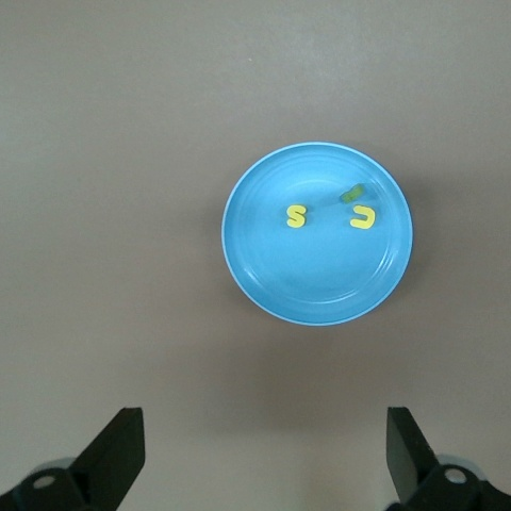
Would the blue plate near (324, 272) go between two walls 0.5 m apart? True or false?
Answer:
True.
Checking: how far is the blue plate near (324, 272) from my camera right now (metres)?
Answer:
Approx. 0.456 m.
